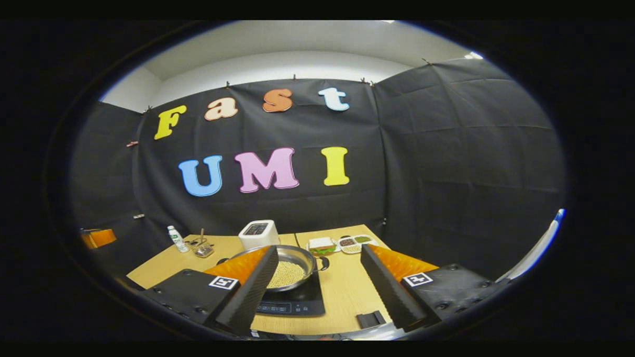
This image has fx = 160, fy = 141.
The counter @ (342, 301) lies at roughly 285mm from the camera.
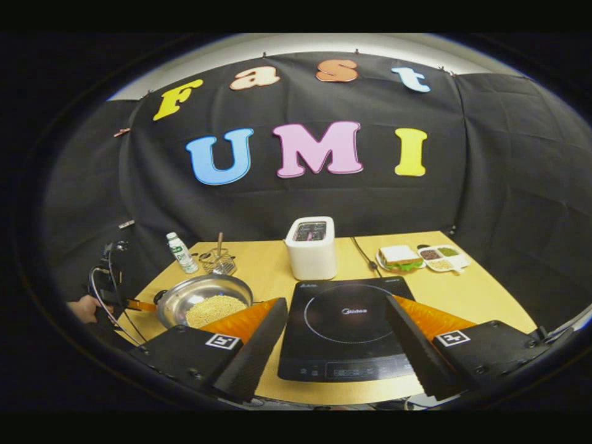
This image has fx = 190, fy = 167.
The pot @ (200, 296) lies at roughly 439mm from the camera.
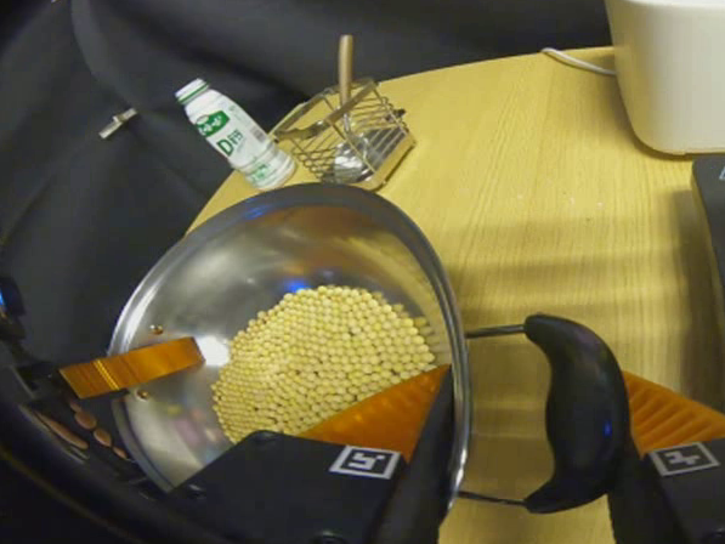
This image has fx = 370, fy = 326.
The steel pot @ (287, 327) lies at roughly 253mm from the camera.
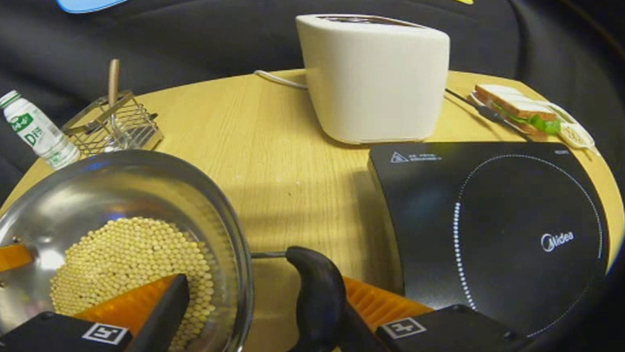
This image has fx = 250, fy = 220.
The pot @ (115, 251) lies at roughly 153mm from the camera.
